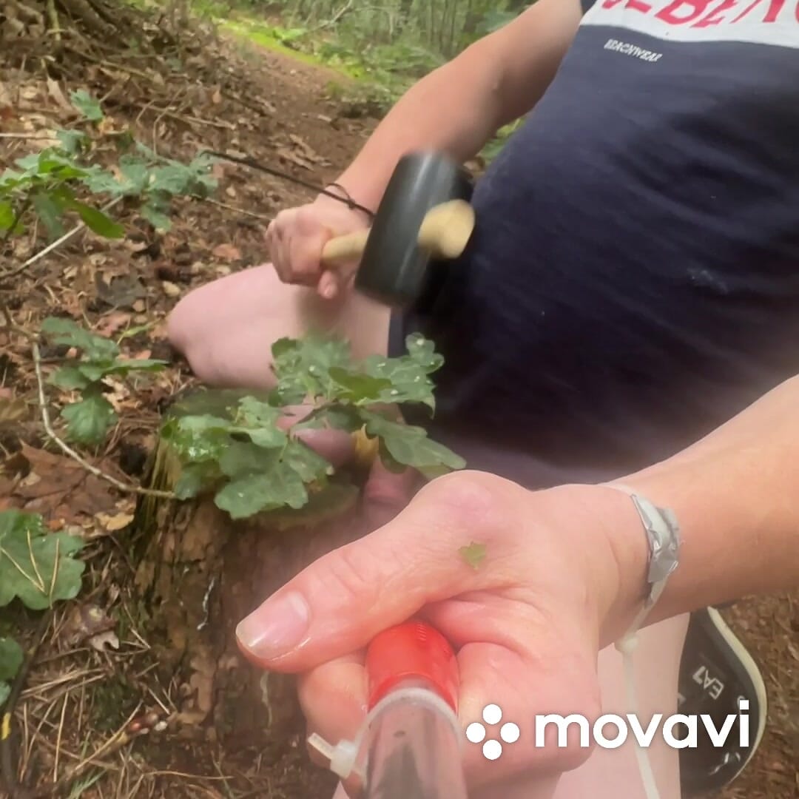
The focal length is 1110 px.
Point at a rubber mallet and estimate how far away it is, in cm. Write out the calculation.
Position in the image: (410, 231)
Edge pixels: (367, 294), (458, 165)
Apparent size = √((458 - 367)² + (294 - 165)²) = 158 px
Physical size ≈ 12.1 cm
Depth = focal length × physical size / apparent size = 1110 × 12.1 / 158 = 85.0 cm
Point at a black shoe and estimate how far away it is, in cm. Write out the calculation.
Position in the image: (718, 699)
Edge pixels: (715, 609), (718, 789)
Apparent size = √((718 - 715)² + (789 - 609)²) = 180 px
Physical size ≈ 14.9 cm
Depth = focal length × physical size / apparent size = 1110 × 14.9 / 180 = 91.9 cm
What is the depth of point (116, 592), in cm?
88.8
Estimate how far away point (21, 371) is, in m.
1.041
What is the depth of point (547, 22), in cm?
95.8
